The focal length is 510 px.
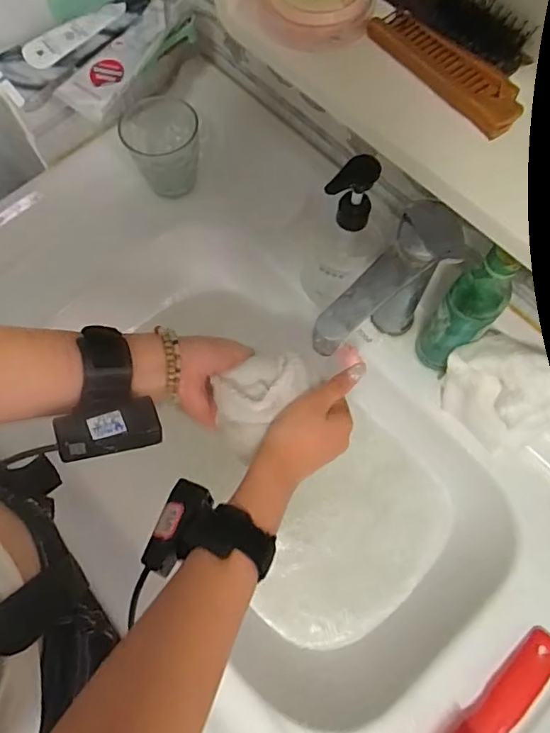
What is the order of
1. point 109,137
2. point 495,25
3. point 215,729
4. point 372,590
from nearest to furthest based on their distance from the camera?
point 495,25 → point 215,729 → point 372,590 → point 109,137

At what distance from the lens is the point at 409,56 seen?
0.32 meters

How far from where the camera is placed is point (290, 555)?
56.2 centimetres

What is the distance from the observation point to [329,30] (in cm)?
32.5

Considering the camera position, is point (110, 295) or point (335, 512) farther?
point (110, 295)

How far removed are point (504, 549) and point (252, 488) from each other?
11.00 inches

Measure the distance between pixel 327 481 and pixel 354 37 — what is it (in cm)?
42.8

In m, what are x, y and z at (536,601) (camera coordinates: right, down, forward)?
(0.244, 0.220, 0.479)

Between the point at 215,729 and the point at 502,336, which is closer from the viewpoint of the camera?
the point at 215,729

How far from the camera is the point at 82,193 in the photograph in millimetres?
616

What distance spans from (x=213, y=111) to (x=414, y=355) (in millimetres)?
391

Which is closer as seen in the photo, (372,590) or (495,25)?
(495,25)

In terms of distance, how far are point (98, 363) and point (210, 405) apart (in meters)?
0.12

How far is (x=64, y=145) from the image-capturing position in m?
0.61

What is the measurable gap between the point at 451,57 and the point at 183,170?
13.85 inches

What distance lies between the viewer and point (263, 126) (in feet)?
2.03

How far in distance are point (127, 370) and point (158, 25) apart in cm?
34.1

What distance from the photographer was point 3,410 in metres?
0.35

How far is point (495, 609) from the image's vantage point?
0.48 metres

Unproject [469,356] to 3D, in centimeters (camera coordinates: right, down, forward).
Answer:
(18.2, -1.0, 47.9)

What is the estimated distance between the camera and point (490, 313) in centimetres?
44.4

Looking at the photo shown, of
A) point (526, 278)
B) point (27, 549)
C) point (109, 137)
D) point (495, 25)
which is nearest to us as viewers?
point (495, 25)

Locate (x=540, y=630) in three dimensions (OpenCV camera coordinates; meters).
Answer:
(0.243, 0.242, 0.469)
